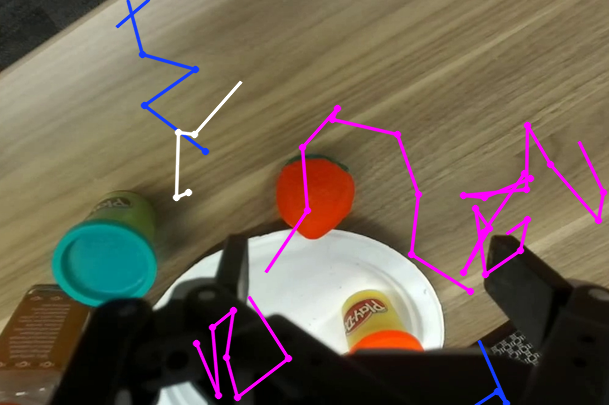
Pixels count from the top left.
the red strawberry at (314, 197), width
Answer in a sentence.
I'd estimate 4.5 cm.
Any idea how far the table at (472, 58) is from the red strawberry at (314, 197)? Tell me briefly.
12.8 cm or so.
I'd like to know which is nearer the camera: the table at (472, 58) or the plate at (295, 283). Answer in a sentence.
It looks like the table is nearer.
